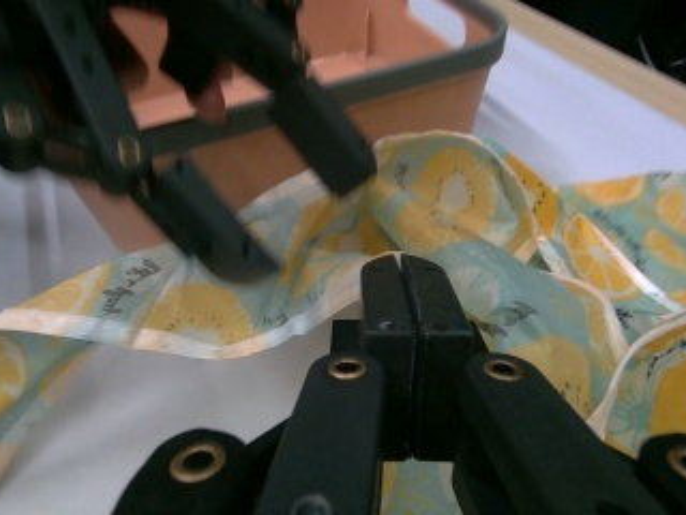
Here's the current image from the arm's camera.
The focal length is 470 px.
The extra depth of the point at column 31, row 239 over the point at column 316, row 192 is 11.4 centimetres.
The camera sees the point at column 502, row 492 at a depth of 6.2 centimetres.
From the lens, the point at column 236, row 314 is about 17.3 centimetres away.
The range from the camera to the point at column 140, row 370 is 23.2 centimetres.
